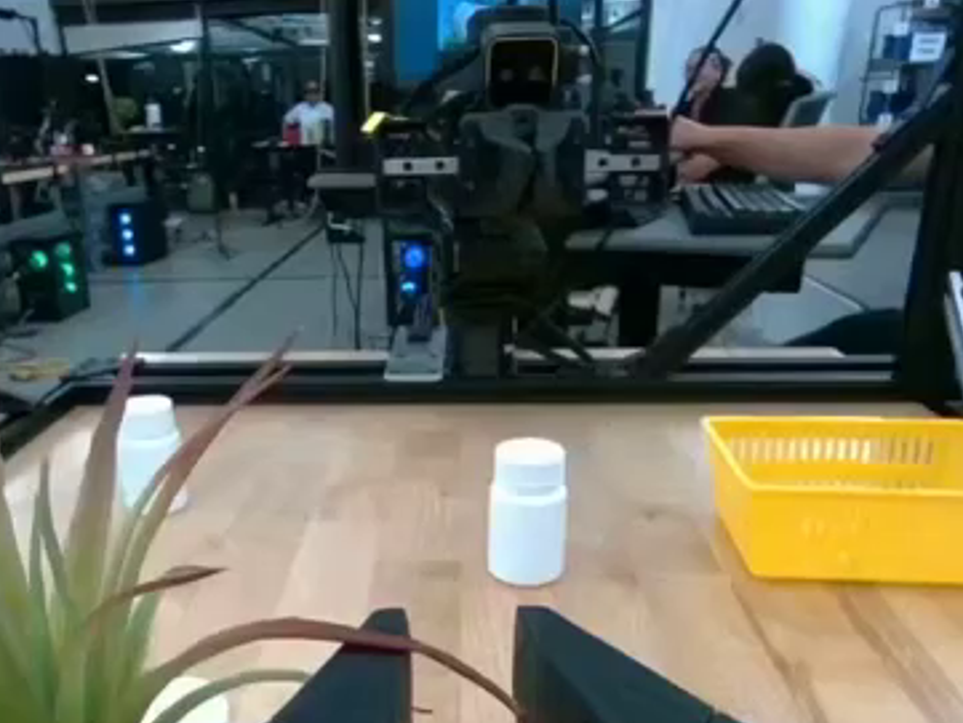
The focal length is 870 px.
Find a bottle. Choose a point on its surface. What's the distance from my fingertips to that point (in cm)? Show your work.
Where the fingertips would meet: pixel (455, 635), depth ≈ 11.0 cm
Bottle: pixel (532, 492), depth ≈ 44.2 cm
Forward = object depth - fingertip depth = 44.2 - 11.0 = 33.2 cm
Right of the fingertips ≈ 7.0 cm
Down from the fingertips ≈ -1.5 cm
Straight-line distance = √(forward² + right² + down²) = √(33.2² + 7.0² + (-1.5)²) = 34.0 cm
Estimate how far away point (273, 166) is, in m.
4.264
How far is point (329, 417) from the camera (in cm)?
73.4
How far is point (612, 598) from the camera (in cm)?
43.9
